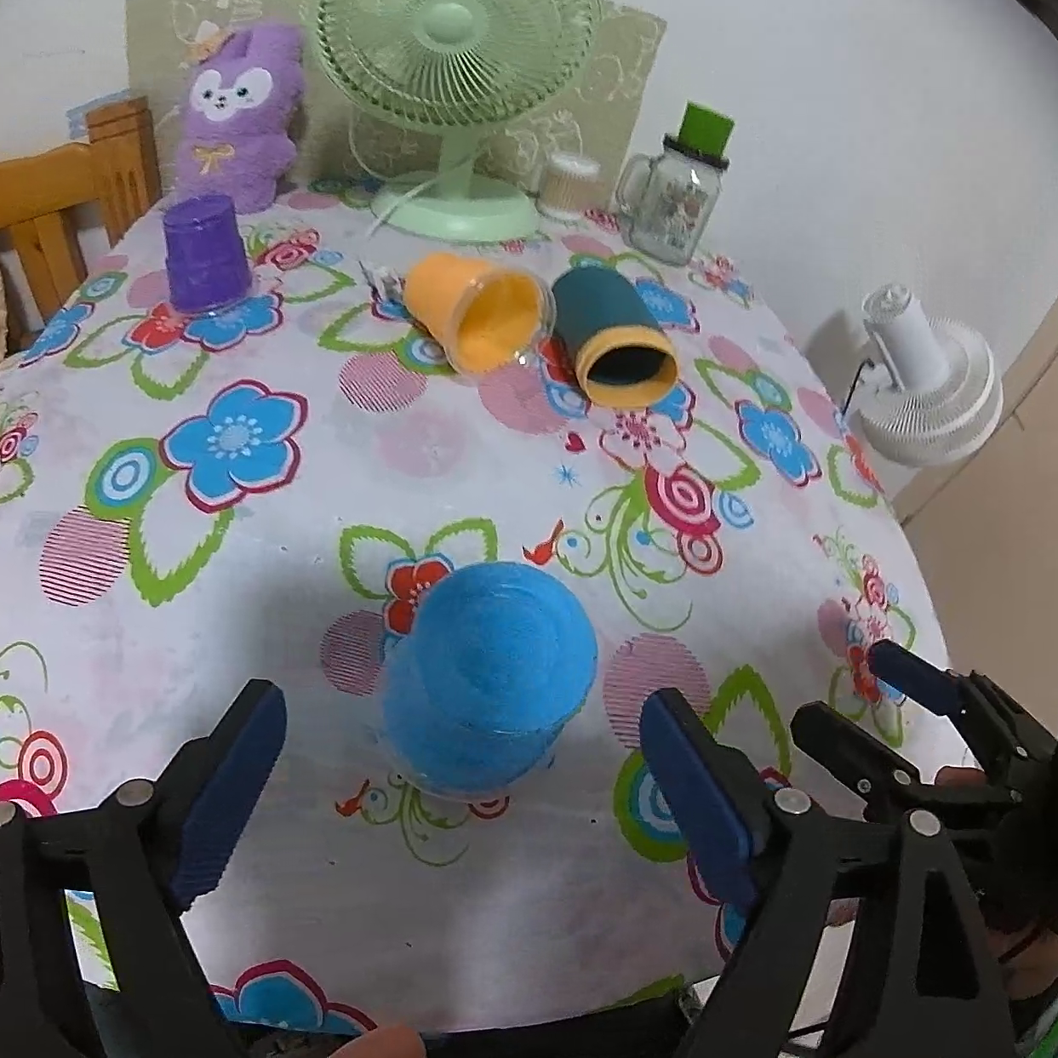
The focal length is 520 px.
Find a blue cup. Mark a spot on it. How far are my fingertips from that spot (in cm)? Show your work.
Where the fingertips would meet: pixel (457, 682), depth ≈ 13.1 cm
Blue cup: pixel (492, 676), depth ≈ 13.6 cm
Ahead = object depth - fingertip depth = 13.6 - 13.1 = 0.5 cm
Right of the fingertips ≈ 0.9 cm
Down from the fingertips ≈ 0.0 cm
Distance = √(ahead² + right² + down²) = √(0.5² + 0.9² + 0.0²) = 1.0 cm
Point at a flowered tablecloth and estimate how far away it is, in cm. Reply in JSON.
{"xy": [283, 599], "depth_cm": 22.4}
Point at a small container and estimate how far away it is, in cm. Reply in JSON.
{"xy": [569, 186], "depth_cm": 45.8}
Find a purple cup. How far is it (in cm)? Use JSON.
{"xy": [204, 252], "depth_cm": 28.7}
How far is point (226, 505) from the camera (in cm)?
24.6
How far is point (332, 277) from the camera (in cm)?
36.5
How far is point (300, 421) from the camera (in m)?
0.281
